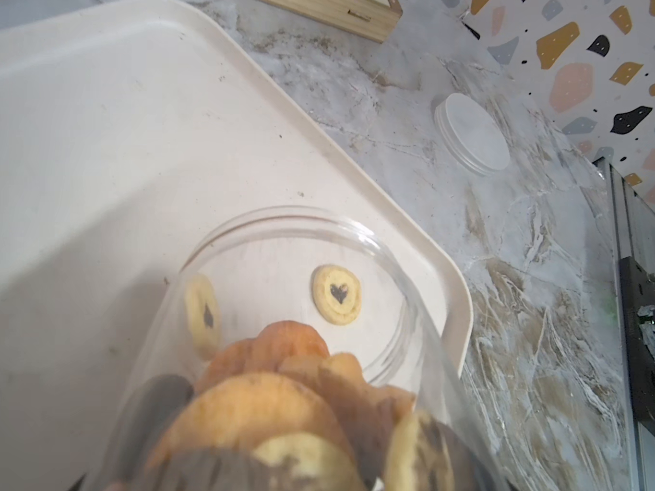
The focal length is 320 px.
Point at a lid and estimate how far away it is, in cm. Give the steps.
Position in the image: (471, 133)
Edges: (443, 102), (501, 169)
Size in the image = √((501 - 443)² + (169 - 102)²) = 89 px
Physical size ≈ 8.5 cm
Distance = focal length · physical size / size in the image = 320 · 8.5 / 89 = 30.6 cm
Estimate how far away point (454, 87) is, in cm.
36.1
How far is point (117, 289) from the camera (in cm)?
12.9
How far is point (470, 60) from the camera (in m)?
0.42
